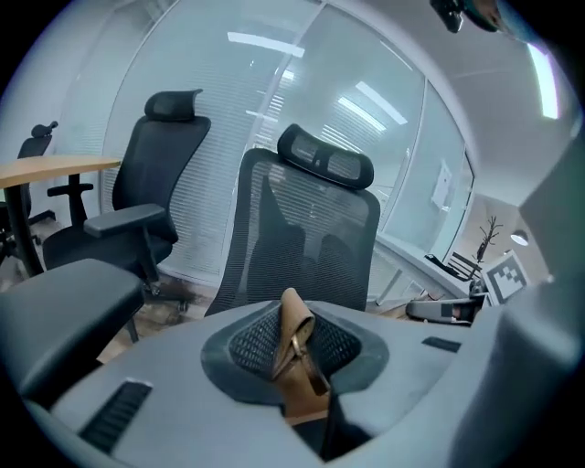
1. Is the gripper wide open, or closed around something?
Closed around something
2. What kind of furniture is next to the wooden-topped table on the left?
A black office chair is next to the table.
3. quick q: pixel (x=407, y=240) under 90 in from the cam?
Yes
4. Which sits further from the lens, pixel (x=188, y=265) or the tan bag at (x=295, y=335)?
pixel (x=188, y=265)
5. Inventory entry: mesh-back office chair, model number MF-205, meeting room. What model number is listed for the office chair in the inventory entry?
MF-205
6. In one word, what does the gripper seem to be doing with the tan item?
Grasping
